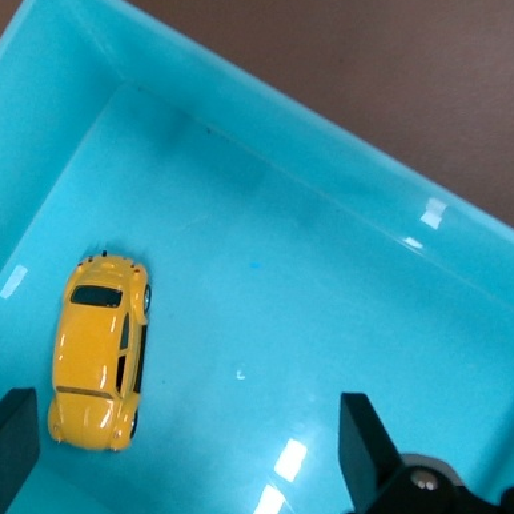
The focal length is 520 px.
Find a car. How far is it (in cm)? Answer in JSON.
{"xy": [100, 337], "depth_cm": 26.6}
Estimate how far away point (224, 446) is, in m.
0.29
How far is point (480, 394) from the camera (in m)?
0.28
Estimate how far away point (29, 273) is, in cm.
30.7
